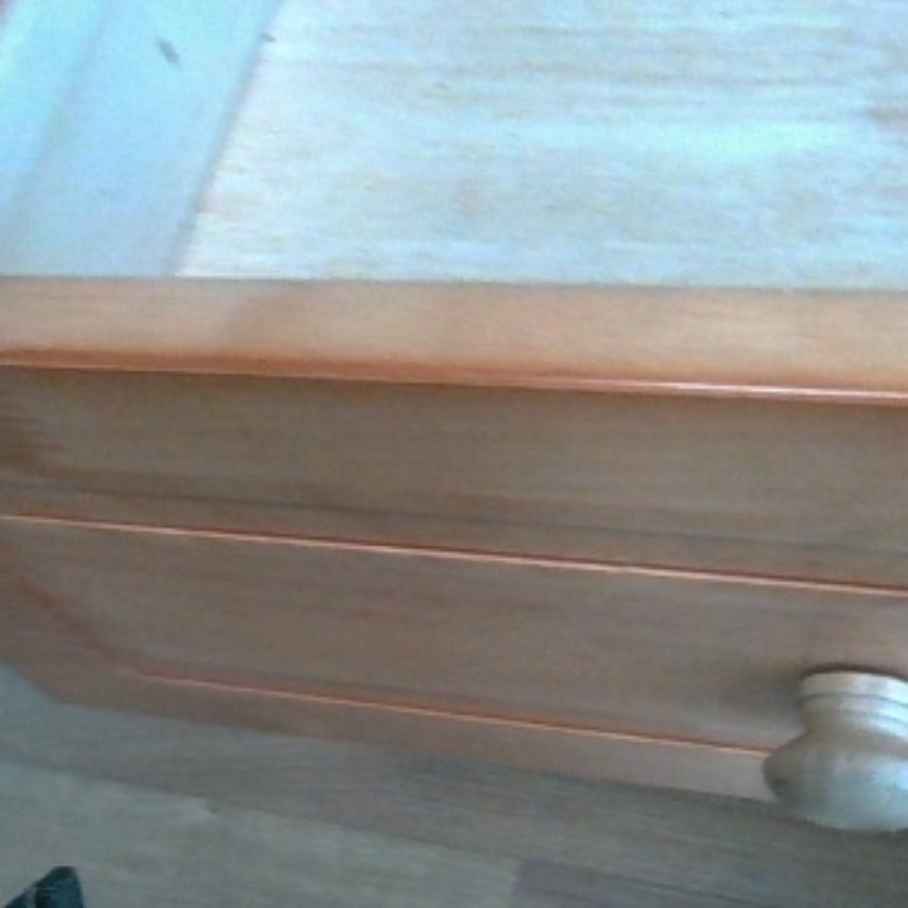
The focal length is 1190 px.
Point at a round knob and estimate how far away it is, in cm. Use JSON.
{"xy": [859, 749], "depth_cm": 16.3}
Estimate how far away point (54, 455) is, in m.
0.161
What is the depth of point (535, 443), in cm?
13.3
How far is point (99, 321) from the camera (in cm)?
13.7
